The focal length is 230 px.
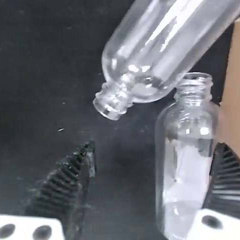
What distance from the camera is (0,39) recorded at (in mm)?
134

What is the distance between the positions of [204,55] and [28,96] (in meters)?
0.116

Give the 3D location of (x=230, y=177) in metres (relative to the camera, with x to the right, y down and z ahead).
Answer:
(0.047, 0.025, 0.098)

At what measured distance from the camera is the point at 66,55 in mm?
139

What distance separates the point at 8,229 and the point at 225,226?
0.070m

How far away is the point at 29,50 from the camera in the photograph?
0.137 meters

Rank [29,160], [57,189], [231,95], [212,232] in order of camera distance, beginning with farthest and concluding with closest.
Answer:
[29,160] > [231,95] > [57,189] > [212,232]

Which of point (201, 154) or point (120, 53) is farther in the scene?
point (201, 154)

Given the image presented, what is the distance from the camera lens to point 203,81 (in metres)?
0.131

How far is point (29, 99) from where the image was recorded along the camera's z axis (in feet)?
0.492

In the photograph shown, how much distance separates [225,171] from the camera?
0.102 metres

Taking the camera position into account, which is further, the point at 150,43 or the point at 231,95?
the point at 231,95

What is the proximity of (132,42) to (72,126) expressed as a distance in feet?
0.252

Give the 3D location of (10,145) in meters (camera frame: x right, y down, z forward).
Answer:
(-0.079, 0.019, 0.164)

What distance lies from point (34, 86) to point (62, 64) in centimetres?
2.4

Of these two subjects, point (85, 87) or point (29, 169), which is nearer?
point (85, 87)

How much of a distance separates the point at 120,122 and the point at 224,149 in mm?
68

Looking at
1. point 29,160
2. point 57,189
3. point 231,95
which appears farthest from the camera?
point 29,160

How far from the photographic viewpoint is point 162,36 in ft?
0.341

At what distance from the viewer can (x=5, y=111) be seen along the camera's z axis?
0.153 metres

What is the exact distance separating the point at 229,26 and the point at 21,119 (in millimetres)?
144

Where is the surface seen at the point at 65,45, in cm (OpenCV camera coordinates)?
(-3.3, -4.5, 13.6)

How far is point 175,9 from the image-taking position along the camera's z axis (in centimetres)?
9.9
